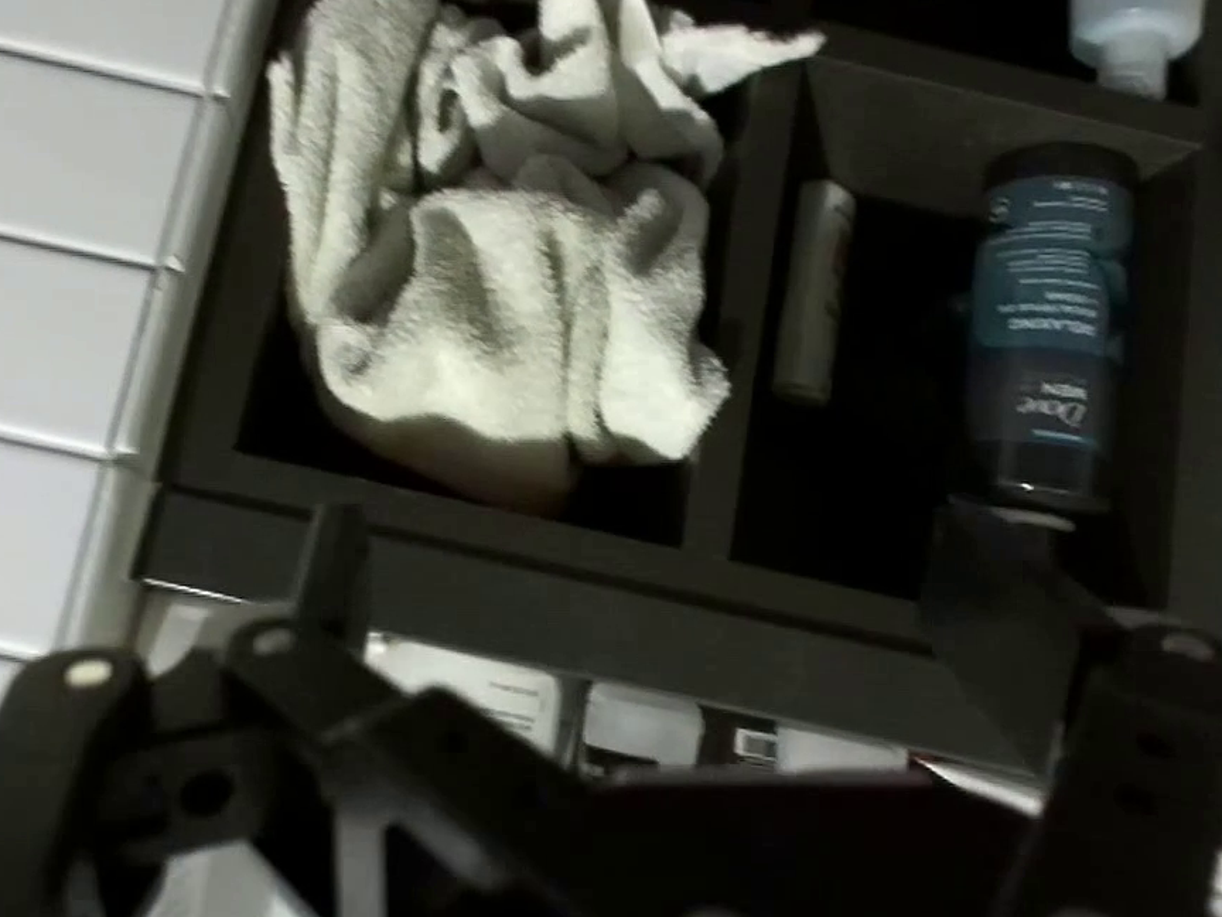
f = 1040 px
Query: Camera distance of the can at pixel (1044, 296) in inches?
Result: 18.5 inches
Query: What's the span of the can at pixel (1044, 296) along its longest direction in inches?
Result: 6.7 inches
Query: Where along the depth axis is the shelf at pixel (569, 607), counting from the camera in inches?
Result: 16.3 inches
